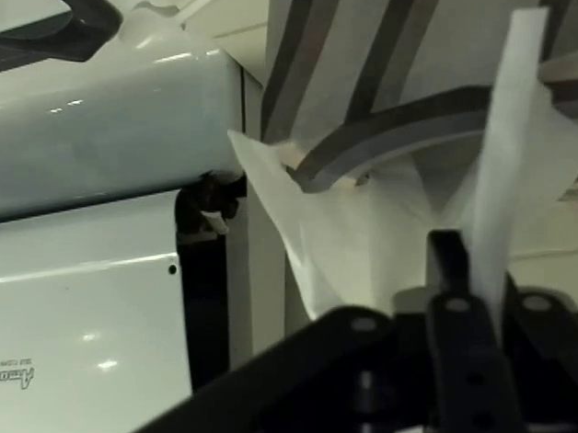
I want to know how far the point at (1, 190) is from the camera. ~54.8 cm
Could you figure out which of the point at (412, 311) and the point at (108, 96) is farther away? the point at (108, 96)
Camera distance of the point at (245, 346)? ~38.8 cm
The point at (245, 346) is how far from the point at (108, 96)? ~20.4 cm
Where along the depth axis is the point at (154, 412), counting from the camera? ~35.6 cm
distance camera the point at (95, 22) ~39.5 cm
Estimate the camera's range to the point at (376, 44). ~20.1 cm
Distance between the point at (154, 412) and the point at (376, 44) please ~23.7 cm
